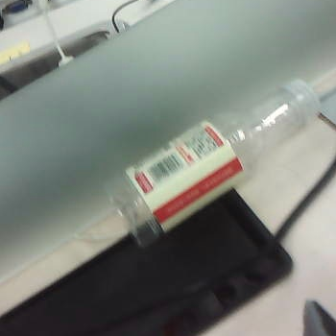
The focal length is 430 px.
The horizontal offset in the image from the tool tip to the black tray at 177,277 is 0.9 centimetres right.
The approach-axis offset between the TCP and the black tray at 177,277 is 18.4 centimetres.
